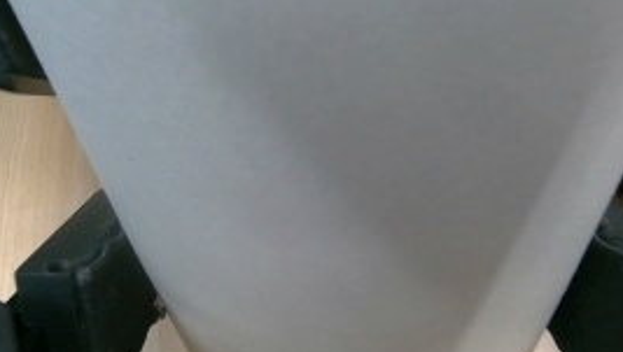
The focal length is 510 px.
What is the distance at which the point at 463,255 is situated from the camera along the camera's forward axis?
5.5 centimetres

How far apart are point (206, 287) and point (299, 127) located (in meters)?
0.03

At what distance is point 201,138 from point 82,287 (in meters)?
0.03

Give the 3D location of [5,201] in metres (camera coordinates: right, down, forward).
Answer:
(-0.140, 0.012, 0.228)

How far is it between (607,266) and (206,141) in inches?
2.36

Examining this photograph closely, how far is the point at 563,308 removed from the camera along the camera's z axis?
0.08m

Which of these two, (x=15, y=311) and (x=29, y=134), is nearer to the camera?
(x=15, y=311)

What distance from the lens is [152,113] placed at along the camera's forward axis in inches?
1.80

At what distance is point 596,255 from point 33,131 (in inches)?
10.04

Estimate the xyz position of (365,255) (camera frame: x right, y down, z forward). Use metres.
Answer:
(0.006, 0.008, 0.053)

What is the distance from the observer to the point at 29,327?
6.4 cm

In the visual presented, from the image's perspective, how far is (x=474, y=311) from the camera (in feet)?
0.20

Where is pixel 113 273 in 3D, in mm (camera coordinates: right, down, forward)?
(-28, 14, 71)

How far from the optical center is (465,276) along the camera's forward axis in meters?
0.06

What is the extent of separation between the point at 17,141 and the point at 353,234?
24.9 cm

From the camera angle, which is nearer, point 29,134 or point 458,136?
point 458,136

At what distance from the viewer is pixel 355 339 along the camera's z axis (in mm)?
61

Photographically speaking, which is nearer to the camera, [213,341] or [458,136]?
[458,136]

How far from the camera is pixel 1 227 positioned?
0.721 ft

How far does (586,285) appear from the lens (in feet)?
0.25

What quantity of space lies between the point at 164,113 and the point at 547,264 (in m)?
0.05

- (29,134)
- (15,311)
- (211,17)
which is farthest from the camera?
(29,134)

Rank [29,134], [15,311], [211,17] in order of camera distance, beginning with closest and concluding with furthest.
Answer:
[211,17] → [15,311] → [29,134]
